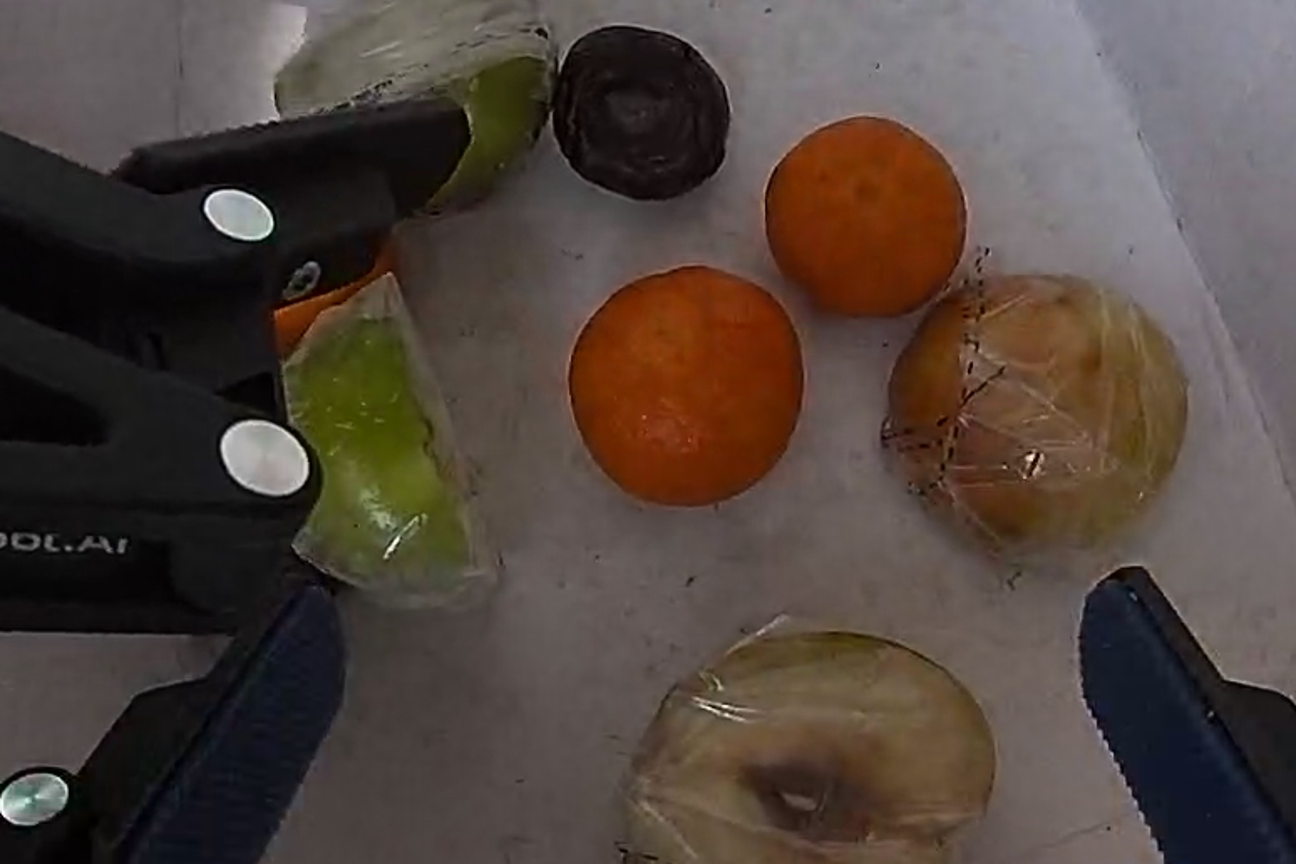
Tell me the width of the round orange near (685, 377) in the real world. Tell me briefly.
About 4.2 centimeters, judging by the image.
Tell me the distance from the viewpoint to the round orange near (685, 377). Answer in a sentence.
That's 17.9 centimeters.
